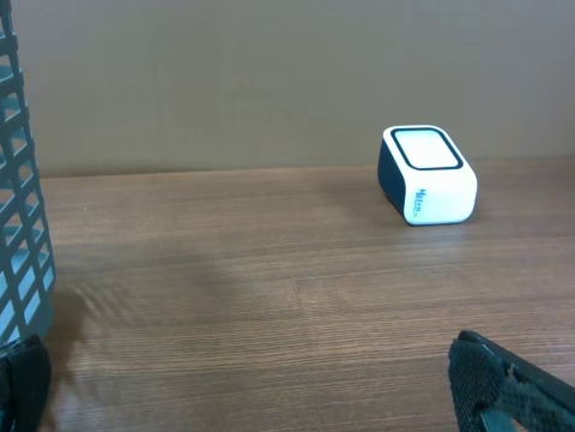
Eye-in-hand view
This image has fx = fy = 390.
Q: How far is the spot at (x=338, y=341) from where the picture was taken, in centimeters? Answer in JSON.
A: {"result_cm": 32.3}
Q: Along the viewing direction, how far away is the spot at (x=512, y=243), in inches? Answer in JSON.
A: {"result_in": 18.3}
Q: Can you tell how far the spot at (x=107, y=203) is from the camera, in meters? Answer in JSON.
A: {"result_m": 0.513}
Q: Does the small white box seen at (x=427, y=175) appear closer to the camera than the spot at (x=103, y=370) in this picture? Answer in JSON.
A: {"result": false}
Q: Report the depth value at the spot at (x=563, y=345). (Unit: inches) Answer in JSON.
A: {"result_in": 13.1}
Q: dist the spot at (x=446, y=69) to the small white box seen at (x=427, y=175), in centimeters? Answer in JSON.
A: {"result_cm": 23.0}
